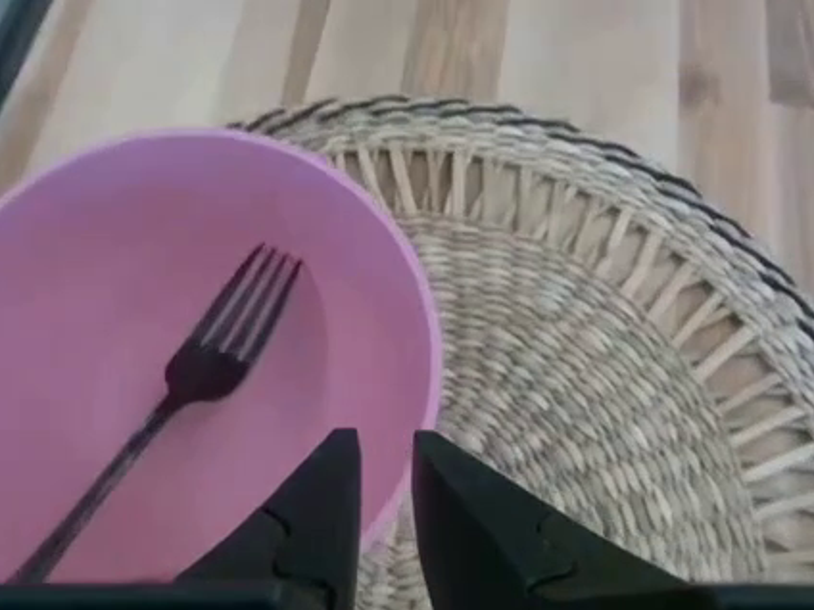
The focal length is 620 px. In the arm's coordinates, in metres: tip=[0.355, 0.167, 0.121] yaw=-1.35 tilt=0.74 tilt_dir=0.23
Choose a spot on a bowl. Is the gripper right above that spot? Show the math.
Bowl: pixel (58, 384)
Where the gripper would land: (359, 523)
Gap right in the picture ≈ -0.104 m
Gap up in the picture ≈ 0.045 m
Picture right, in the arm's axes = (cos(yaw), sin(yaw)) = (cos(-1.35), sin(-1.35)) = (0.219, -0.976)
Picture up, in the arm's axes = (-sin(yaw), cos(yaw)) = (0.976, 0.219)
Move = gap right · picture right + gap up · picture up = -0.104 · (0.219, -0.976) + 0.045 · (0.976, 0.219) = (0.021, 0.111) m
New position = tip + move = (0.355, 0.167) + (0.021, 0.111) = (0.376, 0.278) m
Length of the move = √(0.021² + 0.111²) = 0.113 m
Lined up (within 0.02 m)? 0.113 ≥ 0.02, so no
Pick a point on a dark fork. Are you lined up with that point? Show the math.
Dark fork: pixel (183, 394)
Where the gripper would land: (359, 523)
Gap right in the picture ≈ -0.062 m
Gap up in the picture ≈ 0.045 m
Picture right, in the arm's axes = (cos(yaw), sin(yaw)) = (cos(-1.35), sin(-1.35)) = (0.219, -0.976)
Picture up, in the arm's axes = (-sin(yaw), cos(yaw)) = (0.976, 0.219)
Move = gap right · picture right + gap up · picture up = -0.062 · (0.219, -0.976) + 0.045 · (0.976, 0.219) = (0.030, 0.070) m
New position = tip + move = (0.355, 0.167) + (0.030, 0.070) = (0.385, 0.237) m
Length of the move = √(0.030² + 0.070²) = 0.076 m
Lined up (within 0.02 m)? 0.076 ≥ 0.02, so no
